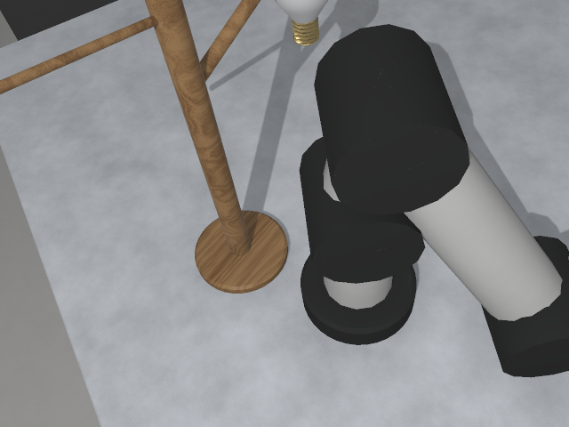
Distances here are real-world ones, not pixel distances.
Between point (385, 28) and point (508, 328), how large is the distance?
10.91 inches

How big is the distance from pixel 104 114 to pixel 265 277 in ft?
1.263

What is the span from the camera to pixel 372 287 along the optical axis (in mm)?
524

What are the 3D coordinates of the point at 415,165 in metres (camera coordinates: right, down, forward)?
(0.085, -0.031, 0.363)

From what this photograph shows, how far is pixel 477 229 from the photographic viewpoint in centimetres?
41.7

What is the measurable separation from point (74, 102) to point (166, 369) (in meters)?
0.464

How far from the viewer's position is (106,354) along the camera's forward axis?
594 millimetres

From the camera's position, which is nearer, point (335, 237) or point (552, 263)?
point (335, 237)

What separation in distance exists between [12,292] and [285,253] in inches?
48.24

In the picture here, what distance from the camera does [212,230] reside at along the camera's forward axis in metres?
0.657

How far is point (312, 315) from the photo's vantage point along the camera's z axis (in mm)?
568

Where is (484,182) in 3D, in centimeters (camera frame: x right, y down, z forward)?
(14.8, -2.3, 41.3)

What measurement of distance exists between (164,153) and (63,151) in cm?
14.8

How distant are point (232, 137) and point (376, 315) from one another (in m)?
0.336

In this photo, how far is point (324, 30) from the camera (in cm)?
87.9

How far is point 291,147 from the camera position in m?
0.741

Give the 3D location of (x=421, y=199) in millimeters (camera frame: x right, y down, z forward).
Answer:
(97, -10, 393)

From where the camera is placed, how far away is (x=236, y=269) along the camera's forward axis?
62.2 cm

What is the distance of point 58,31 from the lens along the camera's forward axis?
95.4 cm
